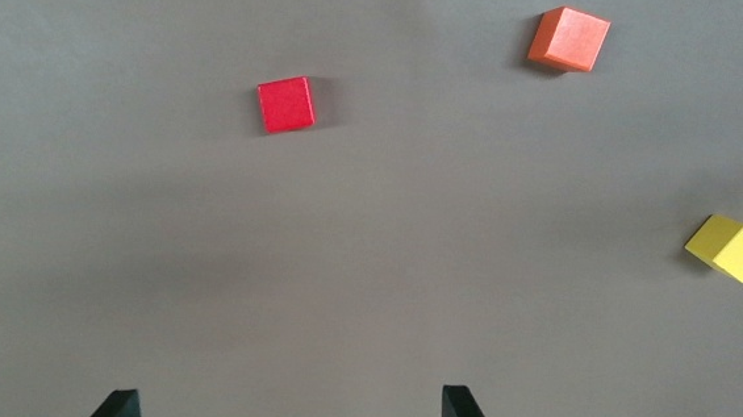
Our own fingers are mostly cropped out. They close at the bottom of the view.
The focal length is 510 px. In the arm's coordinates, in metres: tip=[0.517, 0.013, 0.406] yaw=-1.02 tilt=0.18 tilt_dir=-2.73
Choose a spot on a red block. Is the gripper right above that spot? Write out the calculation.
Red block: at (286, 99)
Going straight down, the gripper lands at: (325, 163)
Offset right in the picture ~ -0.036 m
Offset up in the picture ~ 0.074 m
Picture right, in the arm's axes = (cos(yaw), sin(yaw)) = (cos(-1.02), sin(-1.02)) = (0.523, -0.852)
Picture up, in the arm's axes = (-sin(yaw), cos(yaw)) = (0.852, 0.523)
Move = offset right * picture right + offset up * picture up = -0.036 * (0.523, -0.852) + 0.074 * (0.852, 0.523) = (0.044, 0.069) m
New position = tip + move = (0.517, 0.013) + (0.044, 0.069) = (0.561, 0.082) m
Length of the move = sqrt(0.044**2 + 0.069**2) = 0.082 m
Lined up (within 0.02 m)? 0.082 >= 0.02, so no
